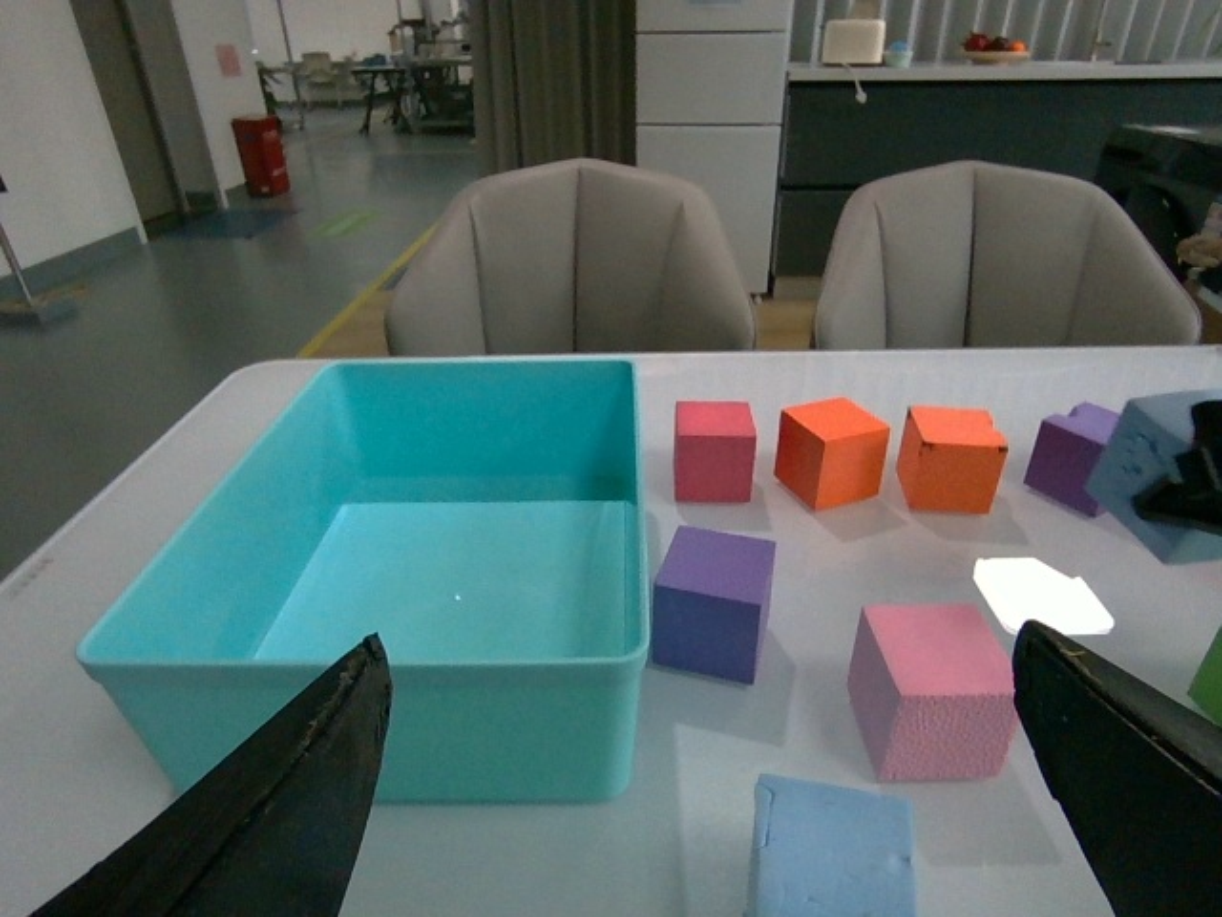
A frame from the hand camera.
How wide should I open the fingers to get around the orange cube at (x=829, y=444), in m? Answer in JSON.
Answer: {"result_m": 0.080}
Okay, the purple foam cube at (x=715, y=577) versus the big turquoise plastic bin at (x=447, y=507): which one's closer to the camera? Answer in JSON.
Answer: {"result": "purple foam cube"}
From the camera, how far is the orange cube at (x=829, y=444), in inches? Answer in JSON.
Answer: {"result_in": 21.5}
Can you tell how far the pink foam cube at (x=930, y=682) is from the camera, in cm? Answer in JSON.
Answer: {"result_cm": 34.2}
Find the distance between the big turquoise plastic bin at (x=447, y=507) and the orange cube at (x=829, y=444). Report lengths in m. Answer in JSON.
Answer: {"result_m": 0.288}
